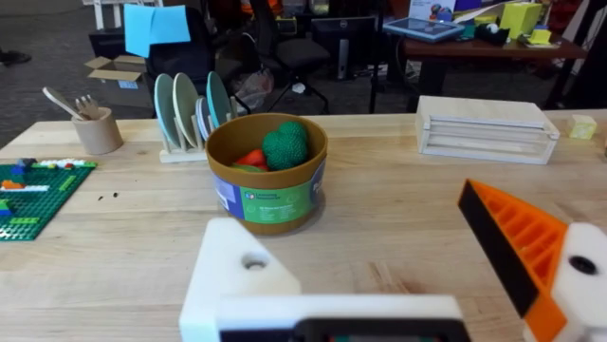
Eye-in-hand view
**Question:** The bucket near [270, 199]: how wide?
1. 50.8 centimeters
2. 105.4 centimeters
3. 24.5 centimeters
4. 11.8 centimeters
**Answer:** 4

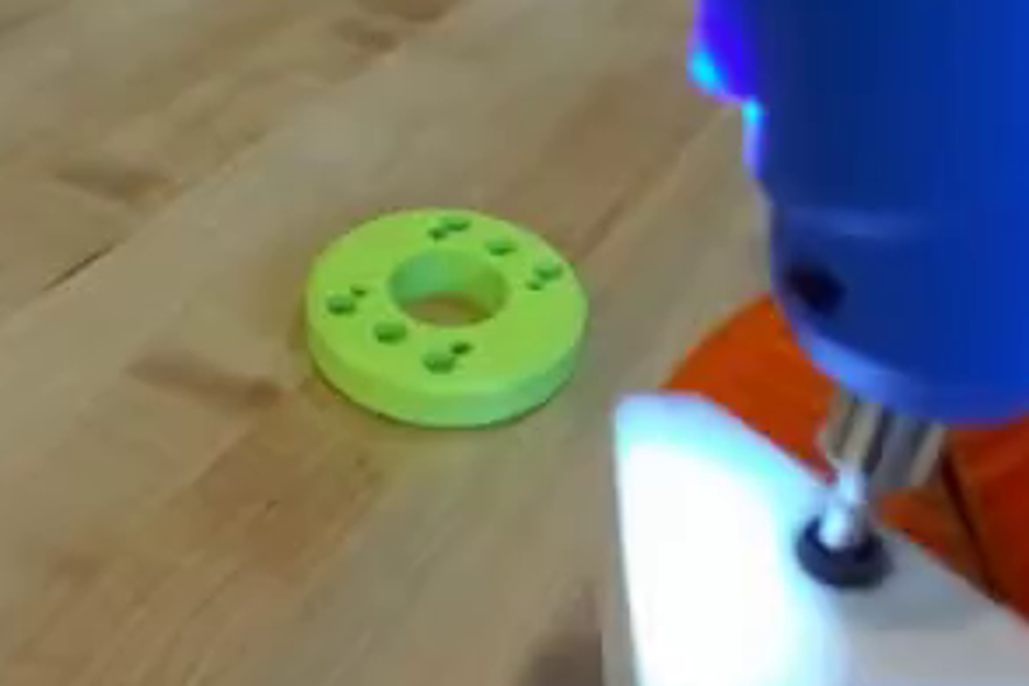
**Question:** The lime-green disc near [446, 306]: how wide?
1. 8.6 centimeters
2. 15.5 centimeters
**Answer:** 1

